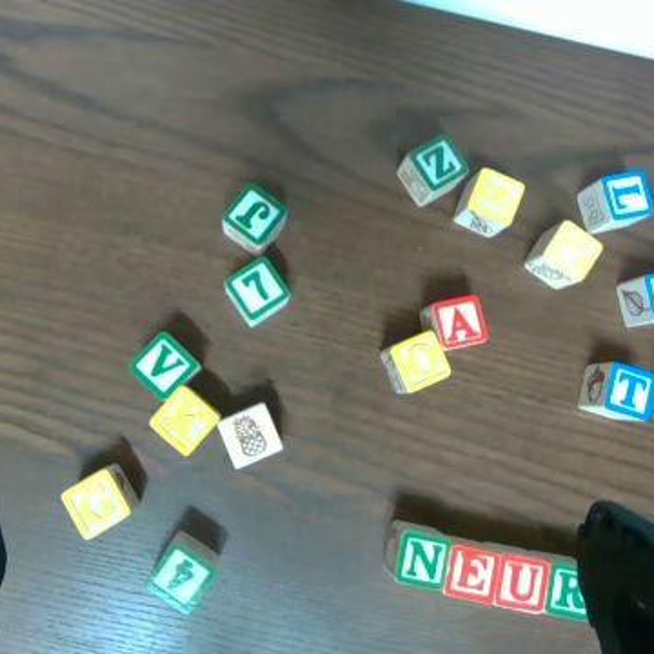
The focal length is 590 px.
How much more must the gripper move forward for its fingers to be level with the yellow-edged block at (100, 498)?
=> 19 centimeters.
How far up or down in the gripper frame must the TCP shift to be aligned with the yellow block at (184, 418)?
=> 13 centimeters down.
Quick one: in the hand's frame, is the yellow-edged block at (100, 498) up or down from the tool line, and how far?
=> 16 centimeters down.
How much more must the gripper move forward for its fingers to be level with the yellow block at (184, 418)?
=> 21 centimeters.
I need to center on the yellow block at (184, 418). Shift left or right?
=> Left.
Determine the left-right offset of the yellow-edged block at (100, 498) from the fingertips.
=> 10 centimeters left.
